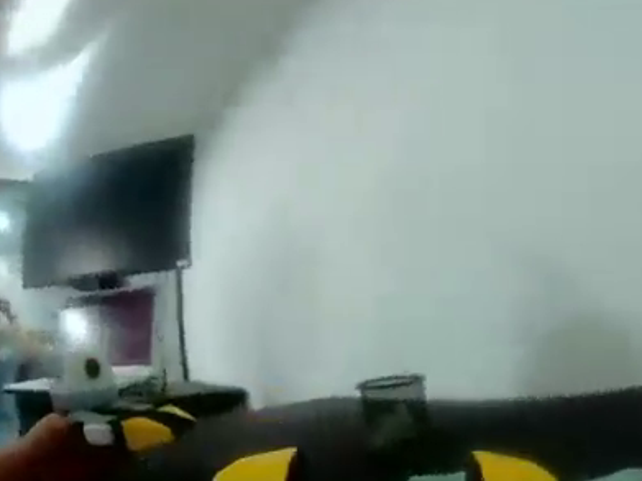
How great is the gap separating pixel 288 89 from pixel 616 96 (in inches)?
45.38

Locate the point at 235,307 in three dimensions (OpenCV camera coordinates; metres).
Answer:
(-0.386, 0.287, 1.499)

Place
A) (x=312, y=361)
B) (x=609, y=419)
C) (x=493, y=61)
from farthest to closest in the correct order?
(x=312, y=361)
(x=493, y=61)
(x=609, y=419)

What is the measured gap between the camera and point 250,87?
1639 millimetres

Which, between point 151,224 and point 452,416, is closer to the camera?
point 452,416

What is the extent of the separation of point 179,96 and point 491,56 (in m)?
1.843

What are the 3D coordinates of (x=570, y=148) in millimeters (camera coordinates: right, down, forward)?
(428, -186, 487)

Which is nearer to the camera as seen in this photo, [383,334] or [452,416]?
[452,416]

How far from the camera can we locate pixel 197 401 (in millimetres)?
1315

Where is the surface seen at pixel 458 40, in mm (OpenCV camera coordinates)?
(303, -505, 697)

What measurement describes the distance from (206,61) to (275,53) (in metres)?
0.467

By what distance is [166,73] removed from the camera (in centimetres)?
167.1

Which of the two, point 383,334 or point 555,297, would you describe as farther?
point 383,334

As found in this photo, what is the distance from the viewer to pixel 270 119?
54.91 inches

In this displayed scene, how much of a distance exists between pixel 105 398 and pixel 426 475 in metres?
0.360

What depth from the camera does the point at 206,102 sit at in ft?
6.630

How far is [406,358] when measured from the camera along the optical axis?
2.426 feet

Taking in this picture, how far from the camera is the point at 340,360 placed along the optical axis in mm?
918

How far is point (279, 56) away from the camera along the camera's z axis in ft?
4.700

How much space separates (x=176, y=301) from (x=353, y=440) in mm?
2332

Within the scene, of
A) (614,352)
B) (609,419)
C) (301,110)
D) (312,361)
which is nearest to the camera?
(609,419)

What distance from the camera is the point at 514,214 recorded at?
1.868 ft

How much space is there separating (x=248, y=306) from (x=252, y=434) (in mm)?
851
